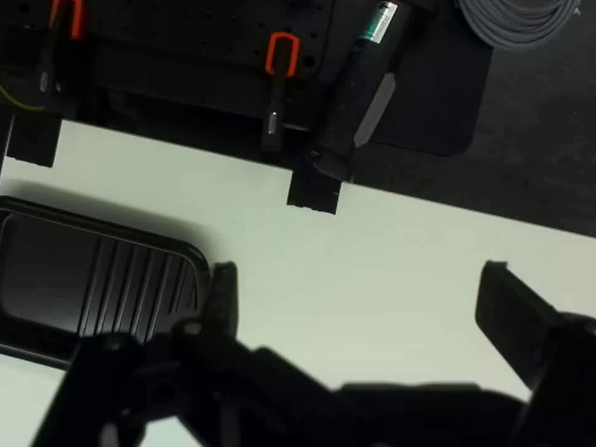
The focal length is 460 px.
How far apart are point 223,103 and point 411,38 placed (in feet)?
0.631

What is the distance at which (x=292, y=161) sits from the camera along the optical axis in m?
0.463

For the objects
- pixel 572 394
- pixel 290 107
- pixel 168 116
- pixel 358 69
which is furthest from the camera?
pixel 168 116

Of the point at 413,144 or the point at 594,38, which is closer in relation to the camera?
the point at 413,144

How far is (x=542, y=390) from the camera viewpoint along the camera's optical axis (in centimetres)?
9.0

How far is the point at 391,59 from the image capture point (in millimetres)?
426

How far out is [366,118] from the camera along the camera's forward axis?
1.399ft

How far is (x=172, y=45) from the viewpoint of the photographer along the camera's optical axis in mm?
440

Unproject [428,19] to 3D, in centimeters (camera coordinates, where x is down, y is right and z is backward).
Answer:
(-19.5, 12.4, -44.6)

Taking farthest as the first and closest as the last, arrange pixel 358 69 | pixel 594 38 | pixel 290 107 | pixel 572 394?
1. pixel 594 38
2. pixel 290 107
3. pixel 358 69
4. pixel 572 394

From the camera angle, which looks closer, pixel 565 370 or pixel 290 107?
pixel 565 370

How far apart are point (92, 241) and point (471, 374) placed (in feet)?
1.342

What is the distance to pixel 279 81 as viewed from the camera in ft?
1.395

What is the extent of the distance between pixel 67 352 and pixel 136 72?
289mm

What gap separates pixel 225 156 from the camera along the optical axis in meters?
0.457

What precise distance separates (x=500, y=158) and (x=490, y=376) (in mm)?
947

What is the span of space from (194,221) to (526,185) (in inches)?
43.89

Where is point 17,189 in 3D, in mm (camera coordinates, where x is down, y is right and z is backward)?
(-35, -288, -451)

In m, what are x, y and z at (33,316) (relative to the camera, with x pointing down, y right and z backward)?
(0.097, -0.276, -0.457)

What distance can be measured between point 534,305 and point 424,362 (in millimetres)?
365

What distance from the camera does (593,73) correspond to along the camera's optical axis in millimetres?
1278

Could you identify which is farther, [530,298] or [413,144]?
[413,144]

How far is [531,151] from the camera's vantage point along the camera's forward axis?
128.8 cm
